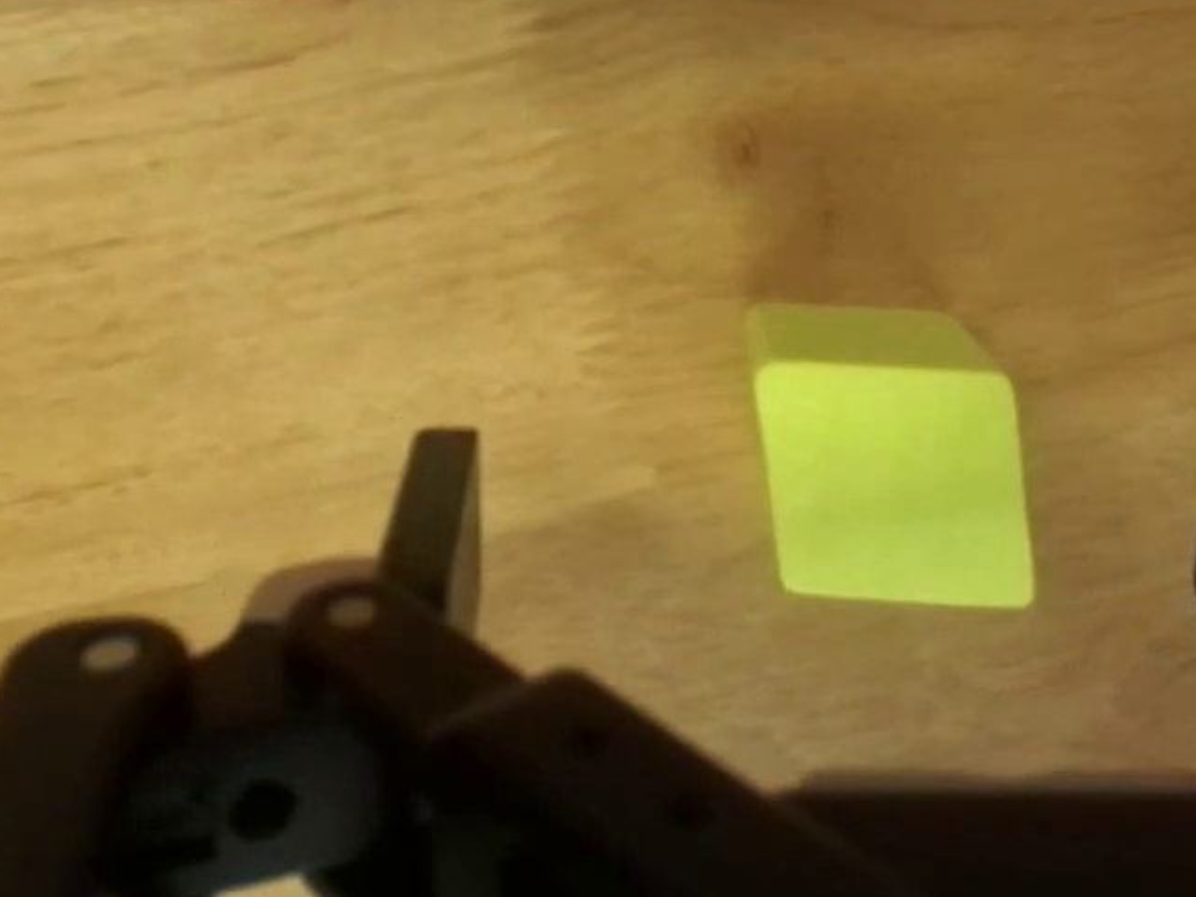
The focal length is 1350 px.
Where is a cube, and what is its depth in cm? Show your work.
Location: (903, 484)
Opposite edges: (765, 464), (1021, 448)
Size in the image = sqrt((1021 - 765)^2 + (464 - 448)^2) = 256 px
Real size: about 2.8 cm
Distance = focal length * real size / size in the image = 1350 * 2.8 / 256 = 14.8 cm
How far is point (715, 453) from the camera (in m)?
0.19
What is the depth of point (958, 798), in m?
0.10
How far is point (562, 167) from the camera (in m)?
0.18
